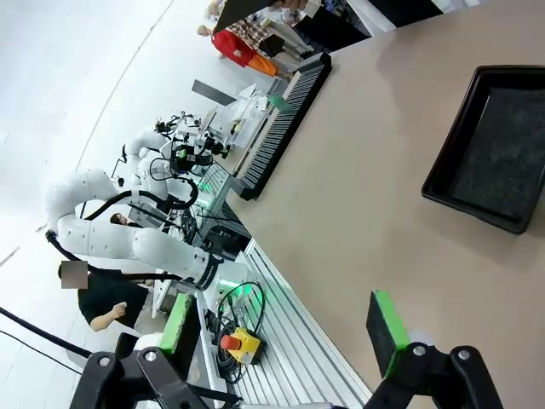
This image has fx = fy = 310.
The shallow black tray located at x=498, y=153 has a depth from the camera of 10.1 in.
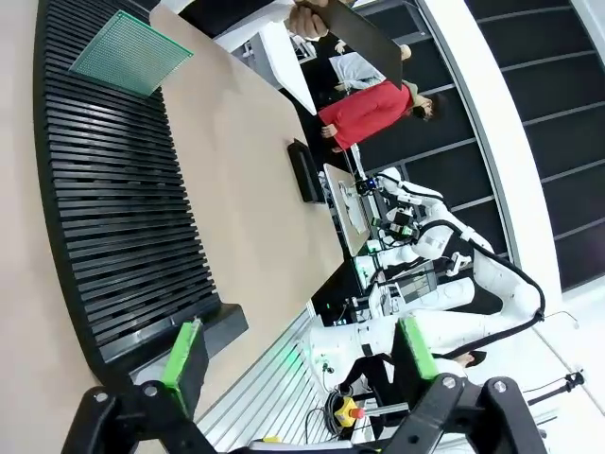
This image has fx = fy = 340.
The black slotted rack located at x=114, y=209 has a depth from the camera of 10.0 in.
